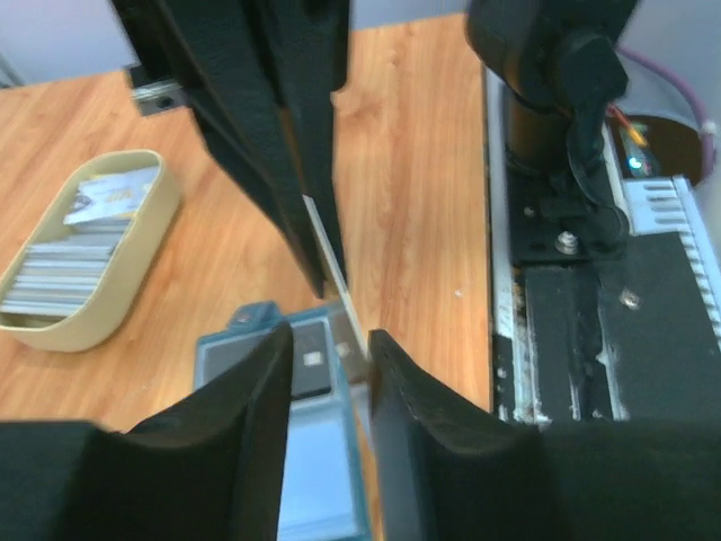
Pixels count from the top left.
Quick one: depth of the point at 506,360?
(A) 18.9 cm
(B) 12.1 cm
(C) 29.5 cm
Answer: (C)
Quick one: depth of the point at 330,490?
(A) 45.0 cm
(B) 25.6 cm
(C) 8.3 cm
(D) 14.5 cm
Answer: (B)
Quick one: depth of the point at 134,33?
(A) 14.9 cm
(B) 7.3 cm
(C) 10.5 cm
Answer: (A)
Quick one: depth of the point at 350,444?
(A) 16.0 cm
(B) 9.4 cm
(C) 27.1 cm
(D) 5.5 cm
Answer: (C)
Quick one: depth of the point at 667,340?
(A) 16.2 cm
(B) 27.9 cm
Answer: (B)
Quick one: depth of the point at 305,158?
(A) 13.3 cm
(B) 6.4 cm
Answer: (A)
